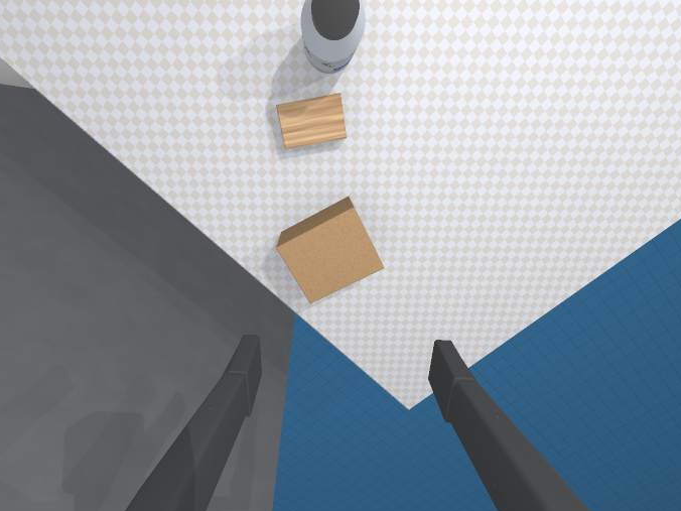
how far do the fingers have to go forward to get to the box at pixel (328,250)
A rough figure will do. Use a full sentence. Ignoring sideways offset, the box at pixel (328,250) is ahead of the fingertips along the approach axis by 17 centimetres.
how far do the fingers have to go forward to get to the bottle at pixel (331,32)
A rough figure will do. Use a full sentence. Ignoring sideways offset, the bottle at pixel (331,32) is ahead of the fingertips along the approach axis by 13 centimetres.
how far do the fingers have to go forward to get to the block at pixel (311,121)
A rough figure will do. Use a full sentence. Ignoring sideways offset, the block at pixel (311,121) is ahead of the fingertips along the approach axis by 21 centimetres.
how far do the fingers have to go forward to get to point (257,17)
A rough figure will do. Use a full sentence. Ignoring sideways offset, point (257,17) is ahead of the fingertips along the approach axis by 23 centimetres.
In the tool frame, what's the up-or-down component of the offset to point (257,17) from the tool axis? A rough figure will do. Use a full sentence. For the arm to point straight at point (257,17), its up/down shift in the gripper's own frame is 19 centimetres up.
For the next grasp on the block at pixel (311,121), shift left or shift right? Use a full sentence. To bring the tool in line with the block at pixel (311,121), nudge it left.
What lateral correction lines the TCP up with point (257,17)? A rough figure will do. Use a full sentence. In the left-right direction, point (257,17) is displaced from the claw by 7 centimetres left.
